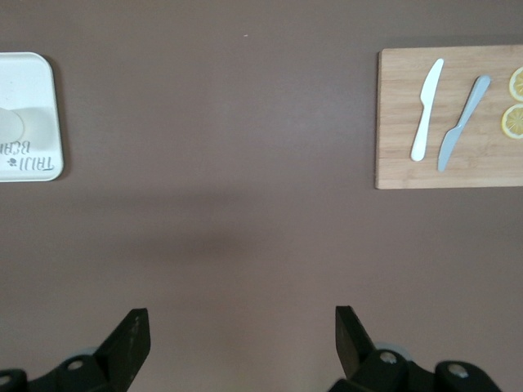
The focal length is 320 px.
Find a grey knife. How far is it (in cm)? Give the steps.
Location: (482, 83)
Opposite edges: (438, 164), (485, 75)
Apparent size = sqrt((485 - 438)**2 + (164 - 75)**2) = 101 px
Physical size ~ 16.6 cm
Depth = focal length * physical size / apparent size = 320 * 16.6 / 101 = 52.6 cm
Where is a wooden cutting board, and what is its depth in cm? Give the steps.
Location: (485, 158)
Opposite edges: (449, 47), (449, 187)
Apparent size = 187 - 47 = 140 px
Physical size ~ 23.8 cm
Depth = focal length * physical size / apparent size = 320 * 23.8 / 140 = 54.4 cm
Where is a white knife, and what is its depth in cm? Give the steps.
Location: (433, 77)
Opposite edges: (415, 160), (435, 62)
Apparent size = sqrt((435 - 415)**2 + (160 - 62)**2) = 100 px
Physical size ~ 16.6 cm
Depth = focal length * physical size / apparent size = 320 * 16.6 / 100 = 53.1 cm
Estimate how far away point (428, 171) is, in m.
0.558
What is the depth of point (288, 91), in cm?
55.1
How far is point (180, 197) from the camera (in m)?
0.581
